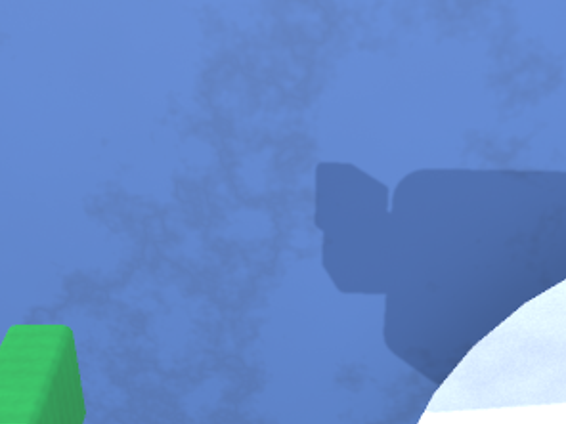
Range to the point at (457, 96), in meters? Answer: The depth is 0.220 m.
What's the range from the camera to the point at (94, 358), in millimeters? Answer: 276 mm from the camera.
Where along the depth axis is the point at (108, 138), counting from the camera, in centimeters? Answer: Maybe 24.0 cm.
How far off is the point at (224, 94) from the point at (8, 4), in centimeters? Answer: ~6.0 cm
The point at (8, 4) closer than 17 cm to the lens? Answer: no
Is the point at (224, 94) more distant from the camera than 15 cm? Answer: yes
